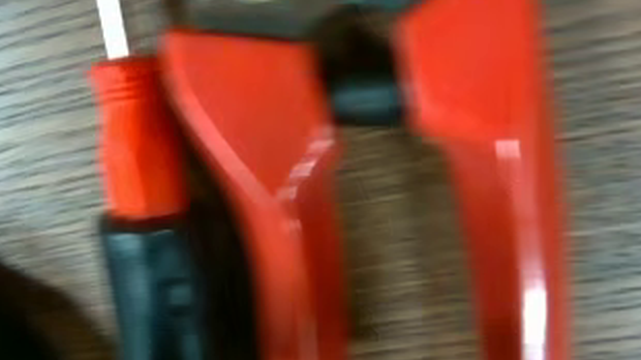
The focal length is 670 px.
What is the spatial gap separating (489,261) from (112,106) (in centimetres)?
5.7

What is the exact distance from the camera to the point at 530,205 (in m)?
0.087

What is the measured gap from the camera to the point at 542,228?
89 millimetres

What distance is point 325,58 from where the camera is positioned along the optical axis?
0.306 feet

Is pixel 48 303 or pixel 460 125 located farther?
pixel 48 303

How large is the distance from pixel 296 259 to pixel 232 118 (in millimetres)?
21

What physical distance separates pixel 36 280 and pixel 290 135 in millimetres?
60

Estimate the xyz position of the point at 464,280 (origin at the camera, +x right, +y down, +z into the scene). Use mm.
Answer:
(24, 17, 113)

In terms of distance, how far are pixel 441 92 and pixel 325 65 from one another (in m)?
0.017

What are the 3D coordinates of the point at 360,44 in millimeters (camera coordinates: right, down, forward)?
(6, -19, 94)

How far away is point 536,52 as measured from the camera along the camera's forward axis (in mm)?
85

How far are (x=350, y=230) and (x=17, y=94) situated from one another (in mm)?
60

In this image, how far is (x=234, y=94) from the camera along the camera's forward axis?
0.090 metres

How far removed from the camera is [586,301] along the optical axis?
11.3 cm

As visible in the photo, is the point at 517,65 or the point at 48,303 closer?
the point at 517,65

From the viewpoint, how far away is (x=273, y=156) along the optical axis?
8.9cm

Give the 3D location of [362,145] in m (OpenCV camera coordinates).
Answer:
(0.007, -0.005, 0.107)

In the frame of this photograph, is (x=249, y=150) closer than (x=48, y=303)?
Yes

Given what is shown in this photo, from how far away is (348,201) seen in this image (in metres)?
0.110

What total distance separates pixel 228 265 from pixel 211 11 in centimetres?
3.8

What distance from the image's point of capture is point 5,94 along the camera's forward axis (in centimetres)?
10.8
